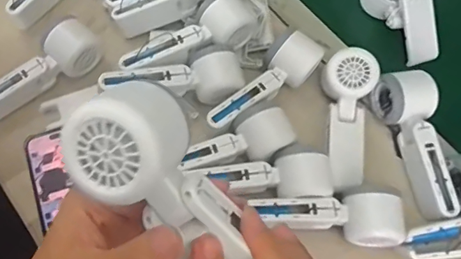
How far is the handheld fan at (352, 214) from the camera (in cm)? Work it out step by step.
Edges: (248, 203), (402, 204)
Actual size ~ 16.2 cm
Apparent size = sqrt((402 - 248)**2 + (204 - 203)**2) = 154 px
Focal length ~ 440 px
Depth = focal length * actual size / apparent size = 440 * 16.2 / 154 = 46.3 cm
